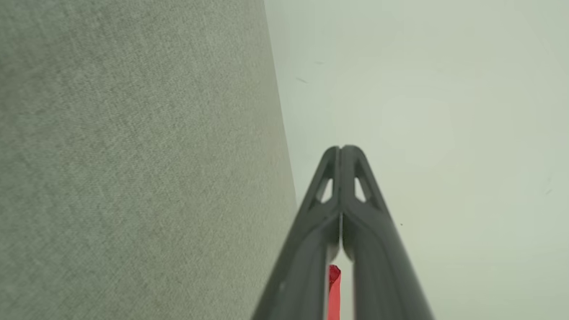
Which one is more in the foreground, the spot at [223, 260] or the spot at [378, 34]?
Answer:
The spot at [223, 260]
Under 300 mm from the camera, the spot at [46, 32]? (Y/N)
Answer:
Y
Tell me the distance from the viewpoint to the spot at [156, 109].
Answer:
234 mm
